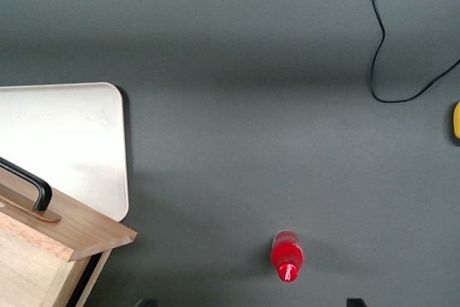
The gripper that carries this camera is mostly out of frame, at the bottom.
Query: Is the red bottle at pixel (286, 252) sitting left or right of the fingertips?
Result: right
Query: From the wrist cam's point of view, where is the black handle at pixel (45, 190) relative to the gripper's aim, horizontally and vertically? Report lengths in m.
Result: left by 0.244, up by 0.032
Query: Please estimate how far the black handle at pixel (45, 190) lies ahead of the gripper tips along its pointing axis. Report lengths in m. Digits only.
Result: 0.206
Query: find the forward offset of the red bottle at pixel (286, 252) from the fingertips along the tool axis
Report lengths in m. Digits only.
Result: 0.316
